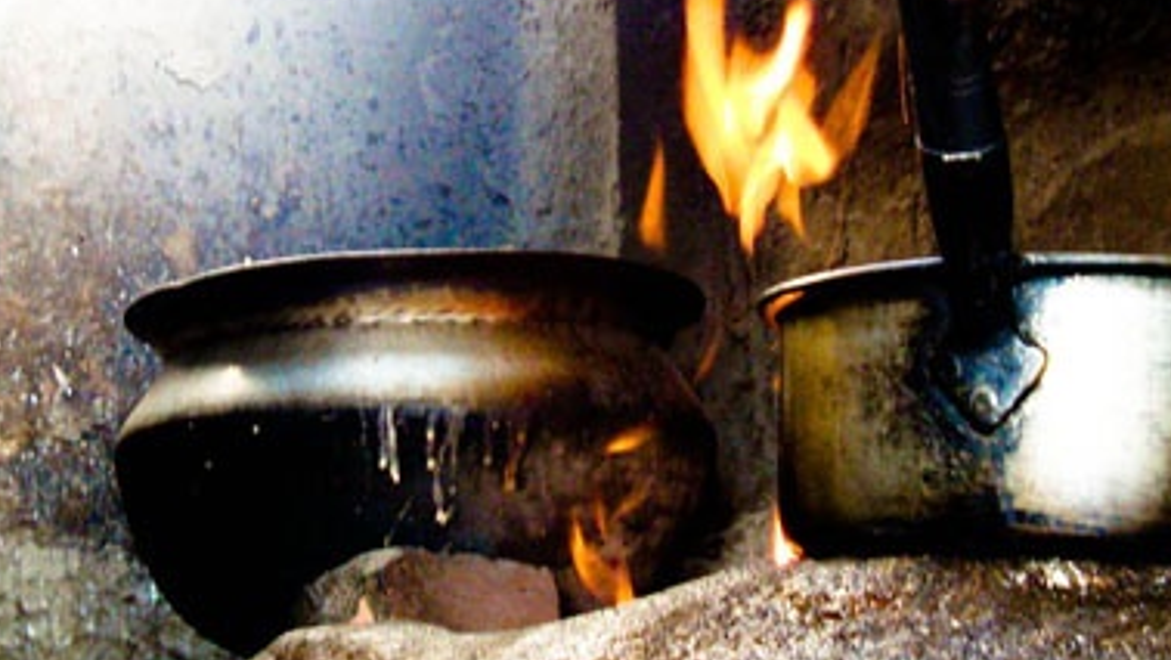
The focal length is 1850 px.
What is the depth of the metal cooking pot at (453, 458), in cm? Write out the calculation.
Edges: (117, 492), (699, 394)
Actual span: about 22.8 cm
Apparent span = sqrt((699 - 117)^2 + (492 - 394)^2) = 590 px
Depth = focal length * actual span / apparent span = 1850 * 22.8 / 590 = 71.5 cm
